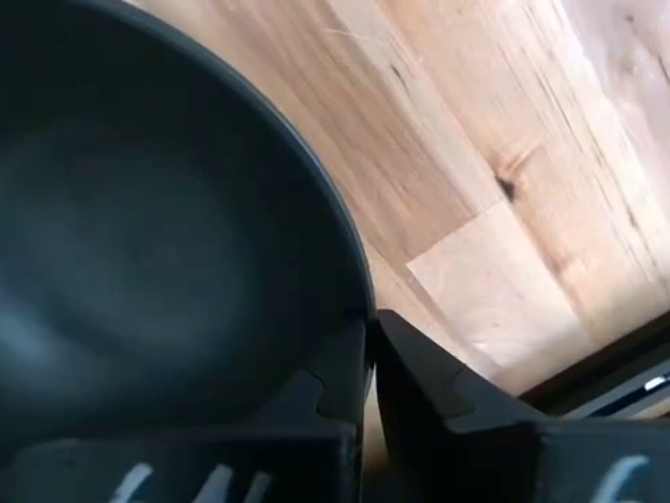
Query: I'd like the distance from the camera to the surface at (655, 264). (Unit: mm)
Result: 184 millimetres or so.
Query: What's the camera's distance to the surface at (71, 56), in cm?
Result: 11.4 centimetres, roughly.
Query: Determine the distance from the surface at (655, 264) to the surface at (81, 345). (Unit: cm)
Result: Approximately 22.0 centimetres.
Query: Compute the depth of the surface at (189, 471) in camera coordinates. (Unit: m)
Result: Roughly 0.036 metres.
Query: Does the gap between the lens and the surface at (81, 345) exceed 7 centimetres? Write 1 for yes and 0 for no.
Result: 1
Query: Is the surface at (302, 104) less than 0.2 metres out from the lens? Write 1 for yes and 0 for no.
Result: 1
